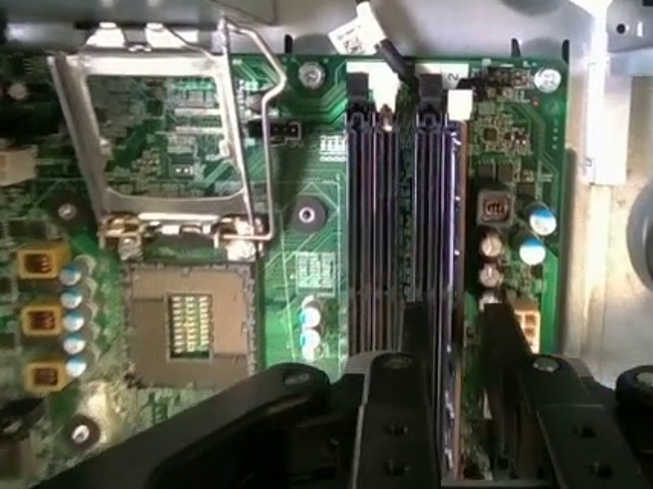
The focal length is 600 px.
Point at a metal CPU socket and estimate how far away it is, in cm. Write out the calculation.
Position in the image: (189, 319)
Edge pixels: (131, 326), (252, 326)
Span in pixels = 252 − 131 = 121 px
Real span ≈ 3.9 cm
Distance = focal length × real span ÷ span in pixels = 600 × 3.9 ÷ 121 = 19.3 cm
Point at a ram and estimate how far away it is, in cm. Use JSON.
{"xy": [458, 227], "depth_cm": 18.0}
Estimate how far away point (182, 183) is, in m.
0.19
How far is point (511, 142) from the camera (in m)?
0.19
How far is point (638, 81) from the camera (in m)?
0.20
